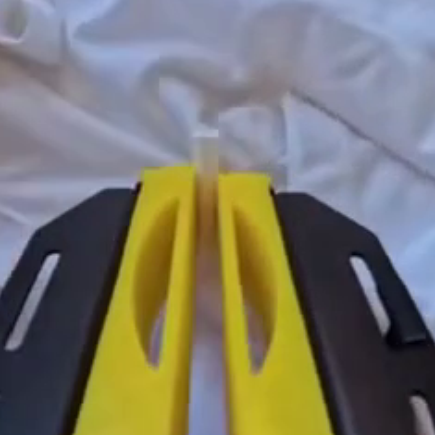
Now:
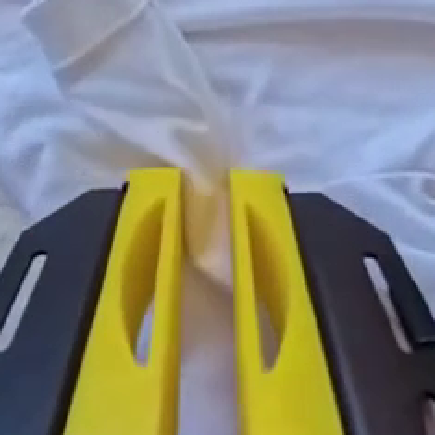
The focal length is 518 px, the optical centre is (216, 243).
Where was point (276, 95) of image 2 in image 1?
out of view
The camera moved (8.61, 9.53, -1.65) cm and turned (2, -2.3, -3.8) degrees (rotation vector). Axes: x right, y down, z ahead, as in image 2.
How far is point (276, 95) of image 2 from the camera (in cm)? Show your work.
Same point in image 1: out of view, so can't triangulate
Depth by eye ≈ 17.6 cm
